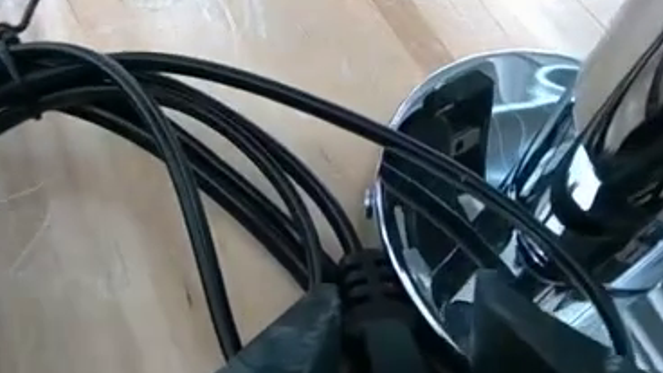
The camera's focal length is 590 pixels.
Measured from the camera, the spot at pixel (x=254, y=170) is 14 centimeters away.
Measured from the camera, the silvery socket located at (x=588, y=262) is 12 centimeters away.
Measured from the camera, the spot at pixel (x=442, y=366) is 11 centimeters away.
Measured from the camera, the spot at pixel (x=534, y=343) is 8 centimeters away.
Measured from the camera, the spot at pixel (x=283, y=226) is 13 centimeters away.
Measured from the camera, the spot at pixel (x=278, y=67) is 15 centimeters away.
